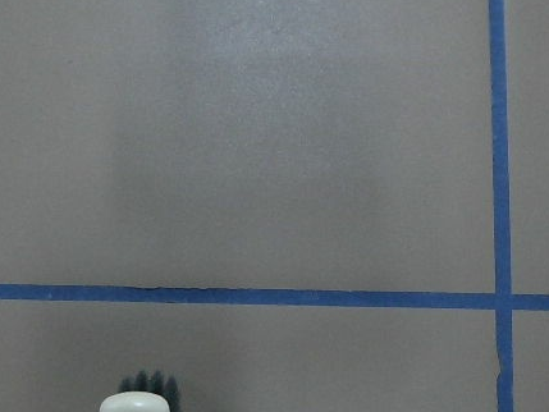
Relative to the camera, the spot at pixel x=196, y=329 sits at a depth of 37.1 centimeters.
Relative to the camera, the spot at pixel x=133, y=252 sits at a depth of 37.8 centimeters.
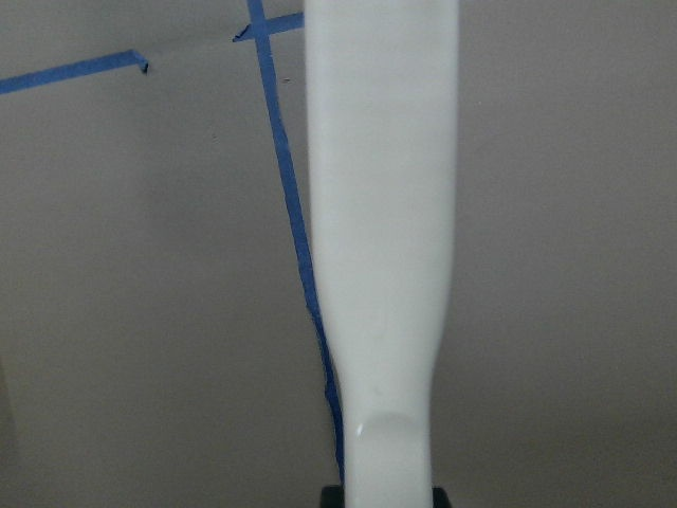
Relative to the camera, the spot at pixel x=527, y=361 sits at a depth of 34.4 centimeters.
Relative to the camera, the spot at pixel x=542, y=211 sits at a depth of 33.7 centimeters.
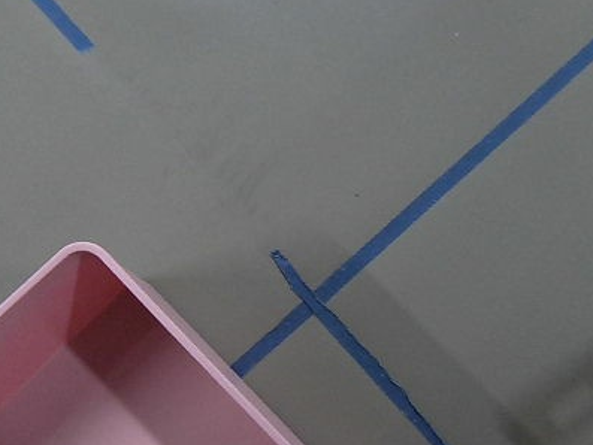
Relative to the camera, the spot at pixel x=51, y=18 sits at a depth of 43.3 centimeters.
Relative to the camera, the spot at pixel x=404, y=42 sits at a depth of 42.8 centimeters.
